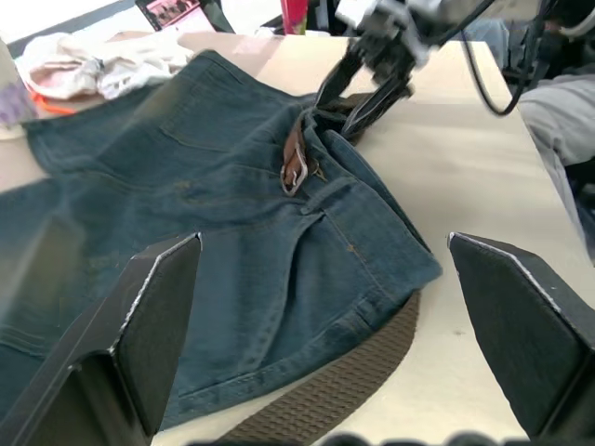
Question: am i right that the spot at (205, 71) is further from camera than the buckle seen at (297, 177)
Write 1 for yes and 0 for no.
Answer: 1

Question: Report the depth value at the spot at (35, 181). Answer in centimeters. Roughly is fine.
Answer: approx. 40 cm

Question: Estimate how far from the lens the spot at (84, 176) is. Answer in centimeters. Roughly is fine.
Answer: approx. 41 cm

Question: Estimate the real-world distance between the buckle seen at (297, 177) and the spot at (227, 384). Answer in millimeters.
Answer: approx. 191 mm

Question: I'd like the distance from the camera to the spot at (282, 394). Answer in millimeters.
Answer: approx. 234 mm

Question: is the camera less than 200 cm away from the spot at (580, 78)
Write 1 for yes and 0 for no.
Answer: 1

